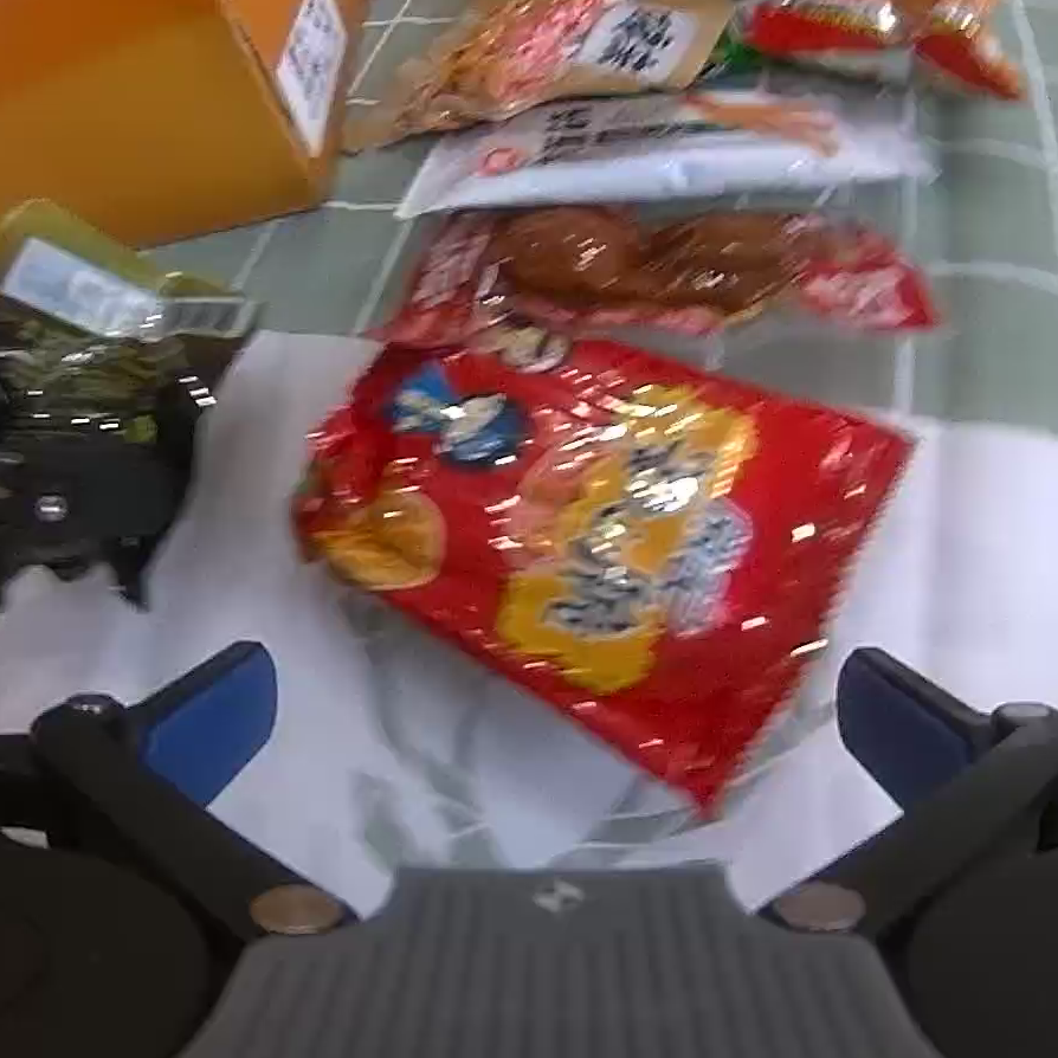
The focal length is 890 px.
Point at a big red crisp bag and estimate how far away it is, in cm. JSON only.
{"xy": [598, 535], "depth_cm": 17.4}
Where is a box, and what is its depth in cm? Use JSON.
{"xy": [18, 83], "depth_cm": 21.6}
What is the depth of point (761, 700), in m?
0.161
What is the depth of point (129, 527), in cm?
16.5
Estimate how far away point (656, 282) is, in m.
0.217
